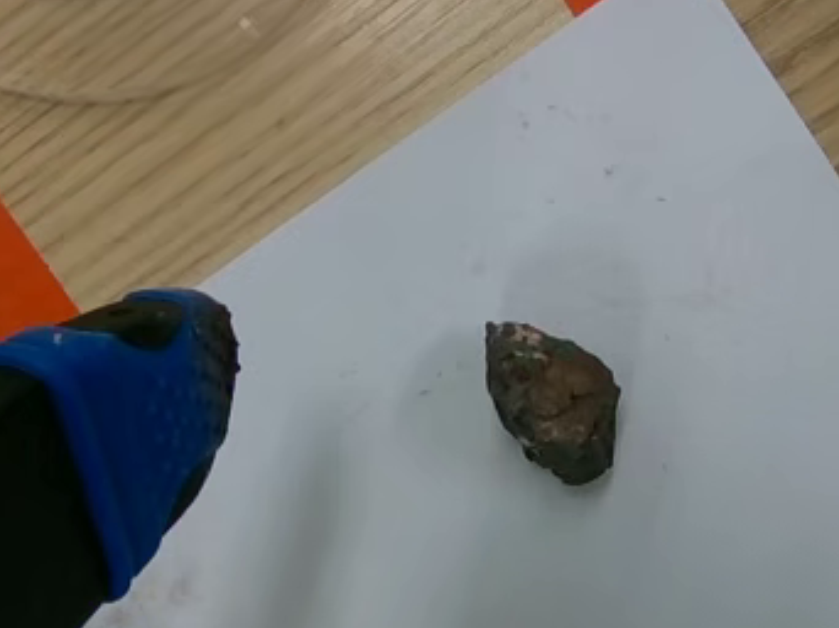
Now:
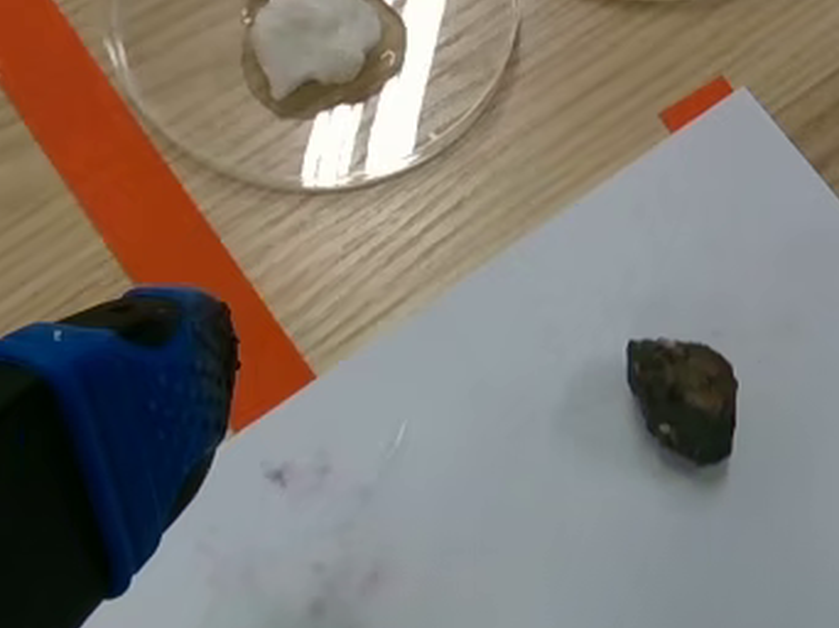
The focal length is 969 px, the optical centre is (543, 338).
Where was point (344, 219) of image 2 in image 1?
[129, 139]
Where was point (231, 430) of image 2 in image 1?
hidden
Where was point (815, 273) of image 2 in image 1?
[756, 221]
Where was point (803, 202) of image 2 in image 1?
[751, 119]
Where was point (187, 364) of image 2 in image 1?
on the gripper
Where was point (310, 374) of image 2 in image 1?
hidden
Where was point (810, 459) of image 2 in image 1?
[721, 468]
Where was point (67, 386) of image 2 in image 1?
on the gripper
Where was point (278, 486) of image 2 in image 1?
hidden
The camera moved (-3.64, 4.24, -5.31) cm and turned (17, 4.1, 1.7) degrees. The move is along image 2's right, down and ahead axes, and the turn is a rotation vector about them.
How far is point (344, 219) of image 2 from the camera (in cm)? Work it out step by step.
In image 1: (129, 139)
Lens distortion: small
Corrected for the turn = (129, 139) rotated by (-17, -4.1, -1.7) degrees = (49, 441)
Parallax in x = 49 - 344 = -295 px
Pixels from centre = 49 - 543 = -494 px
Depth = (focal length · move right - pixels from centre · move ahead) / parallax = (969 · (-3.64) - (-494) · (-5.31)) / (-295) = (-3527.16 - 2623.14) / (-295) = -6150.3 / (-295) = 20.8 cm
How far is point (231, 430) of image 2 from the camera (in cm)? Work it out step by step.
In image 1: hidden, so can't triangulate
Estimated depth ≈ 19.6 cm
